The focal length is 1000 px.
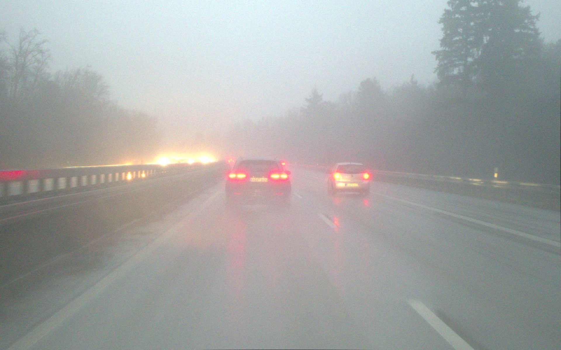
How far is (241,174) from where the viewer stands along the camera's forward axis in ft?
88.8

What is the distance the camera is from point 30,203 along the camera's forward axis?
1798cm

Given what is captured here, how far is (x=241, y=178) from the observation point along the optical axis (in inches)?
1068

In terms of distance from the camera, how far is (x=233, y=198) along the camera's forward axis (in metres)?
26.8

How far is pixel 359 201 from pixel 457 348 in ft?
109

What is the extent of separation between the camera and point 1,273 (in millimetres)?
10659

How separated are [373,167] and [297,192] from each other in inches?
582

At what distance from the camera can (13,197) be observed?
16.6 metres

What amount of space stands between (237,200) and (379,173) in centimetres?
1562

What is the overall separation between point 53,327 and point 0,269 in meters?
1.95

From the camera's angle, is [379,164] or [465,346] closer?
[465,346]

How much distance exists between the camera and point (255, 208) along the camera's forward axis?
27.0 m

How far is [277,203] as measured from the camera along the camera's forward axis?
27.0m

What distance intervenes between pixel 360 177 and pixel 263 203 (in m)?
14.9

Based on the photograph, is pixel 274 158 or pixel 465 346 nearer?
pixel 465 346

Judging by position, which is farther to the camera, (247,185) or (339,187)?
(339,187)

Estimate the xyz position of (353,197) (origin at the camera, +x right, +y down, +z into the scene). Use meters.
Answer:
(3.11, 1.05, 41.35)

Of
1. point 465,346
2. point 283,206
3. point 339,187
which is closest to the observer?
point 465,346

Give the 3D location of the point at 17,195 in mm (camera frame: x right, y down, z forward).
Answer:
(-4335, 397, 16626)

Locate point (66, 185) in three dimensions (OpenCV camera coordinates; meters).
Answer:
(-4.36, 0.30, 20.57)

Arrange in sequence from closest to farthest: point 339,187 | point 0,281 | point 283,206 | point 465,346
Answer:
point 465,346 → point 0,281 → point 283,206 → point 339,187

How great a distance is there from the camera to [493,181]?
1643 inches

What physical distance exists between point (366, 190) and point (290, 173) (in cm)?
1480
